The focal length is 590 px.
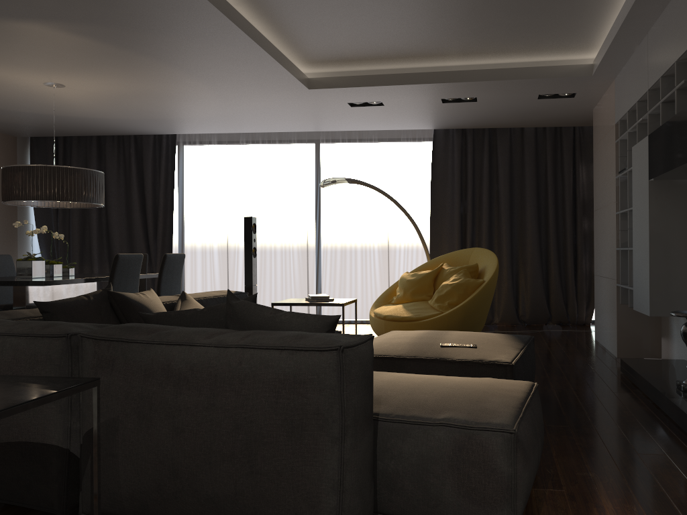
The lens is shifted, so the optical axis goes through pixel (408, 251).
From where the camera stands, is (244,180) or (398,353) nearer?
(398,353)

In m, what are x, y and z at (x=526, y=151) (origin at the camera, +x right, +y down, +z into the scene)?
(1.49, -1.26, 7.43)

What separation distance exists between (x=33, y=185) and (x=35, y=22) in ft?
5.20

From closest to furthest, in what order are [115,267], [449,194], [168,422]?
1. [168,422]
2. [115,267]
3. [449,194]

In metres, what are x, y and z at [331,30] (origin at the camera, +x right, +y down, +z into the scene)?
(-0.59, -1.72, 4.59)

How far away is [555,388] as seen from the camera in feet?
13.5

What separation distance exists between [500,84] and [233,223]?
170 inches

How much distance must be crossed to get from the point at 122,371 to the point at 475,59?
4.22 m

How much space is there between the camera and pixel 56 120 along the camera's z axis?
677 centimetres

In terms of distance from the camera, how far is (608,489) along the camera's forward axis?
237cm

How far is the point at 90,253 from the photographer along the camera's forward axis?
26.0ft

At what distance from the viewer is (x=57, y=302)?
293 centimetres

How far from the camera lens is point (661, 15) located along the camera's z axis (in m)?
3.83

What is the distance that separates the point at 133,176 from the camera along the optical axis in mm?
7850

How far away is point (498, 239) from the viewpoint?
24.8 feet

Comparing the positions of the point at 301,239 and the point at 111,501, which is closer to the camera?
the point at 111,501

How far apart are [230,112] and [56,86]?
1666 mm

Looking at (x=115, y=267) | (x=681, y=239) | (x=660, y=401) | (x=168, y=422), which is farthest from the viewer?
(x=115, y=267)

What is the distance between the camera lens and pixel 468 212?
750cm

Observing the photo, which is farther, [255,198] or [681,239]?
[255,198]

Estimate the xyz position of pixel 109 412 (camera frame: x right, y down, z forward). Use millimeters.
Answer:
(-1021, 551, 2016)

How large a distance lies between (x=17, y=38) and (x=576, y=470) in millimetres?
4591

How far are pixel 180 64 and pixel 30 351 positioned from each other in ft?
10.7
